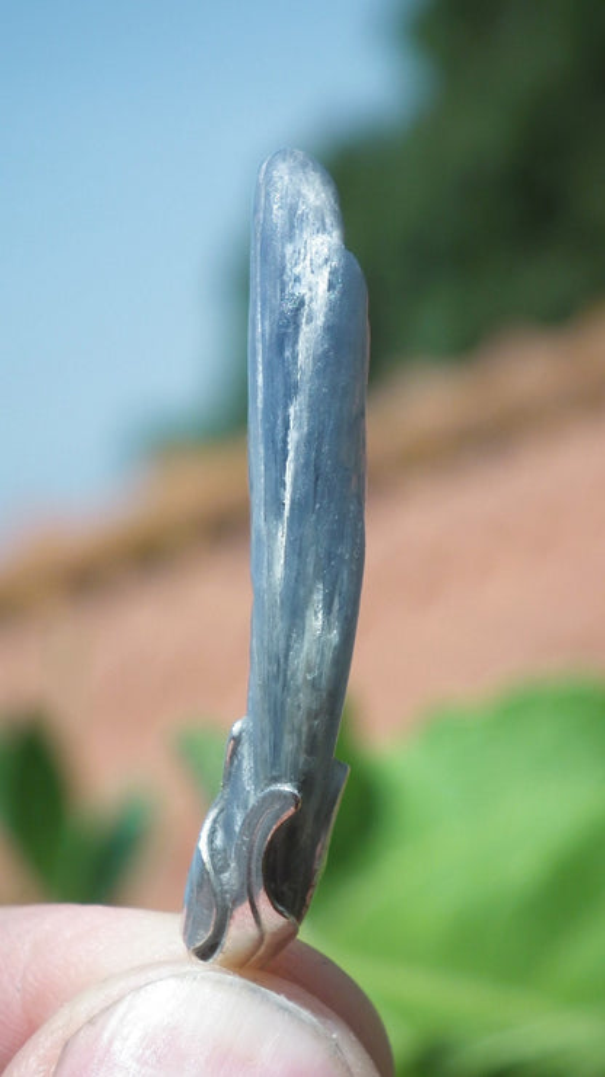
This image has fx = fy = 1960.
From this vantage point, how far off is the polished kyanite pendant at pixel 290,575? 0.119 m.
